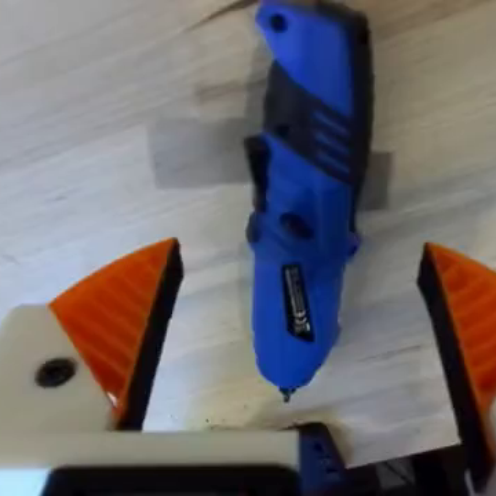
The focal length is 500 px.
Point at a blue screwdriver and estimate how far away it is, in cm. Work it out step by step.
Location: (305, 207)
Opposite edges: (253, 196), (355, 205)
Size in pixels = sqrt((355 - 253)**2 + (205 - 196)**2) = 102 px
True size ~ 4.7 cm
Distance from the camera = focal length * true size / size in pixels = 500 * 4.7 / 102 = 23.0 cm
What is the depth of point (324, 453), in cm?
36.5
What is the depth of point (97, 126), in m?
0.238
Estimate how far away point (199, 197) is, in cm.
26.2
